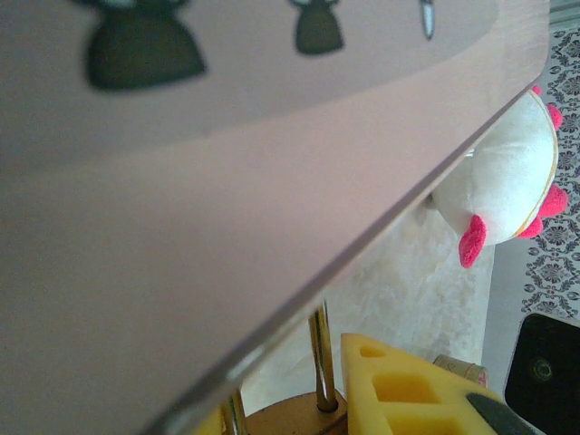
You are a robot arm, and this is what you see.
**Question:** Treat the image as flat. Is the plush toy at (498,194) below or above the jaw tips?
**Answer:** above

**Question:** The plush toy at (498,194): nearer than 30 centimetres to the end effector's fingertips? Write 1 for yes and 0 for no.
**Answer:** 1

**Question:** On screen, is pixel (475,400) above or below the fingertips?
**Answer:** below

